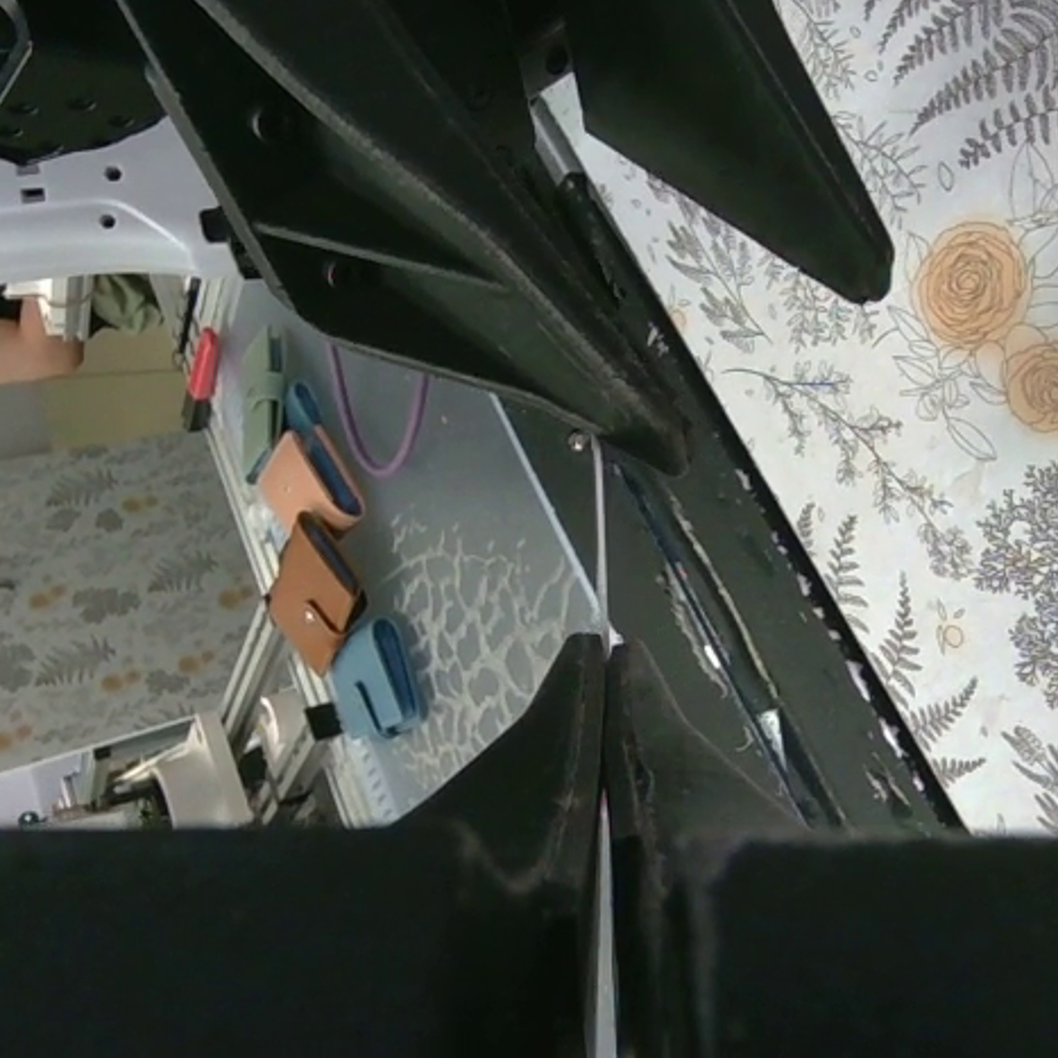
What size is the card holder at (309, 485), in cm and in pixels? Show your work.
Actual size: about 7.7 cm
Opposite edges: (278, 442), (337, 533)
Size in the image = sqrt((337 - 278)^2 + (533 - 442)^2) = 108 px
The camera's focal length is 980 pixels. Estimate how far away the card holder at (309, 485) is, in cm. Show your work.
Depth = focal length * actual size / size in the image = 980 * 7.7 / 108 = 69.9 cm
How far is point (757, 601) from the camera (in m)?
0.407
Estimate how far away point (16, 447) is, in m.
2.218
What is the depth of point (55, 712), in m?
1.964
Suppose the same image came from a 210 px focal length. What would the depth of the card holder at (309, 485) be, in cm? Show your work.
Depth = focal length * actual size / size in the image = 210 * 7.7 / 108 = 15.0 cm
